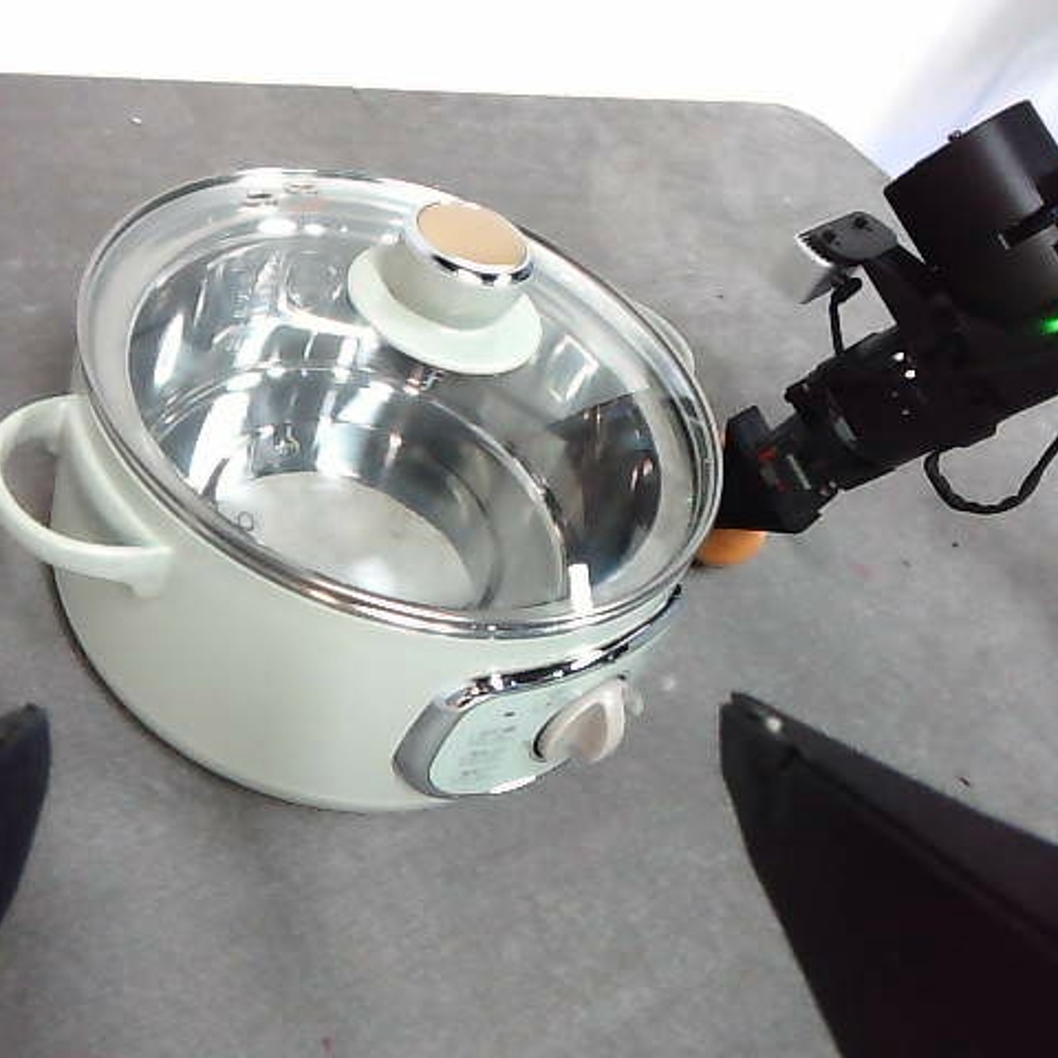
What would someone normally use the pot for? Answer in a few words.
Cooking food
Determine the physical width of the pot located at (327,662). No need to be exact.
216 millimeters
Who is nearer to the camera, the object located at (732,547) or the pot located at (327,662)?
the pot
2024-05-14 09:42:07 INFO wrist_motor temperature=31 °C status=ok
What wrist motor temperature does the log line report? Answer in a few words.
31 °C
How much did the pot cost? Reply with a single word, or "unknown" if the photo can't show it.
Unknown
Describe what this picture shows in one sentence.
A pale green electric pot with a glass lid sits on a grey surface, with a black robot arm to its right and dark gripper fingers at the edges of the view.
